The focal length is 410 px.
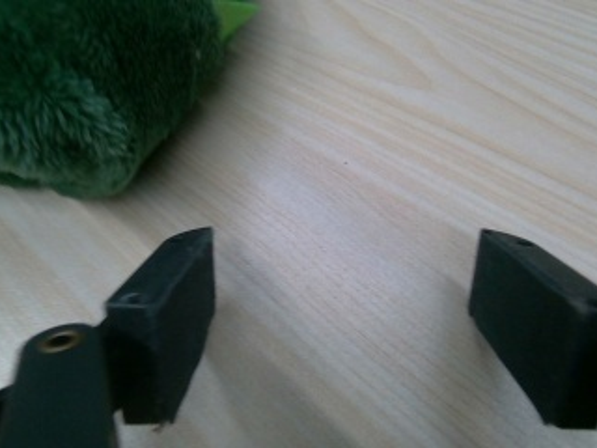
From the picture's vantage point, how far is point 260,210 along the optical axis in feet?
0.408

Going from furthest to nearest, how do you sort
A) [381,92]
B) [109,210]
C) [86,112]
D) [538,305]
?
[381,92]
[109,210]
[86,112]
[538,305]

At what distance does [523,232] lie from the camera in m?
0.118

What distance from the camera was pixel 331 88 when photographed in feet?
0.494

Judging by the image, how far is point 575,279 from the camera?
0.223ft

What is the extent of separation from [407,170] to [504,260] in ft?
0.190

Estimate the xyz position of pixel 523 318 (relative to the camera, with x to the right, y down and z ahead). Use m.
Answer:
(0.041, 0.017, 0.072)

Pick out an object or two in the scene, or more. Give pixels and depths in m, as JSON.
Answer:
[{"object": "plush", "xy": [49, 92], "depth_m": 0.098}]

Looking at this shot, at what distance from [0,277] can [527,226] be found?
152 mm

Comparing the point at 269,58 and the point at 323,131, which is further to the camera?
the point at 269,58

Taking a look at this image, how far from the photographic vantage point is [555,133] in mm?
137

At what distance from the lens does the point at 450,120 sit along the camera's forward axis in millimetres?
141

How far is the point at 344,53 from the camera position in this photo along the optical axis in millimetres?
160

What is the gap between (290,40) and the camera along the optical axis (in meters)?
0.165

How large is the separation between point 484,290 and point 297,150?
7.5 centimetres

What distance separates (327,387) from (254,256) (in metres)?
0.040

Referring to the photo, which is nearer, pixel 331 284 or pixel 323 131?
pixel 331 284

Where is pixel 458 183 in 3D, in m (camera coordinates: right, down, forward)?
(0.050, -0.013, 0.127)
